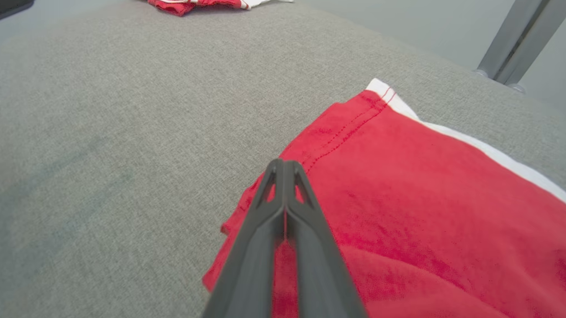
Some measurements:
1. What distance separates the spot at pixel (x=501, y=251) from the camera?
103 mm
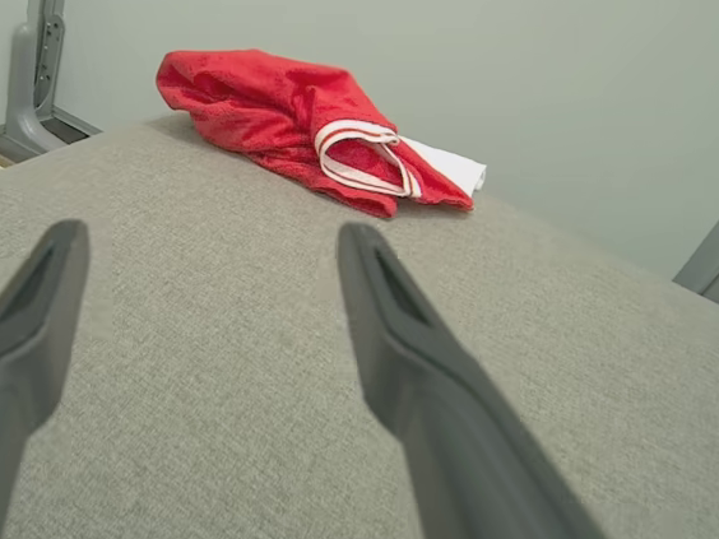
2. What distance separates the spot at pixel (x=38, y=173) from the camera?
352 mm
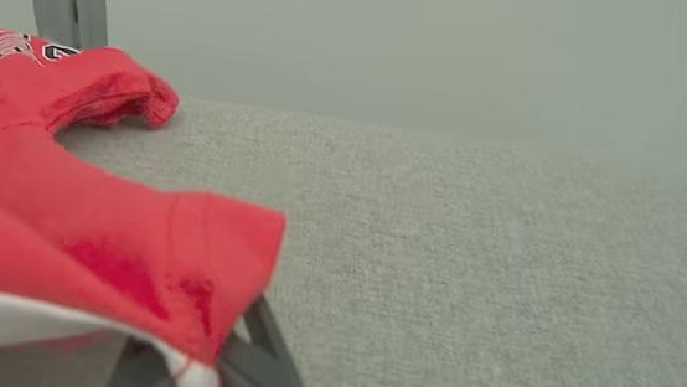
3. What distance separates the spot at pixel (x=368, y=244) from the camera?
260 mm
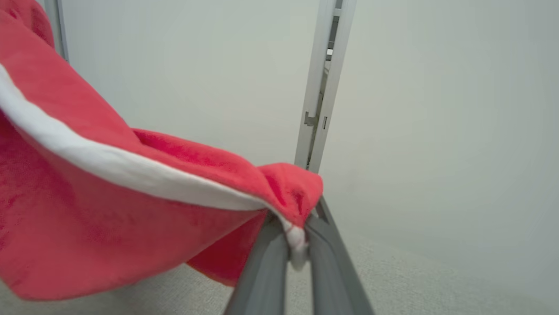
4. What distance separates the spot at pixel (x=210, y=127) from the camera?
854 mm
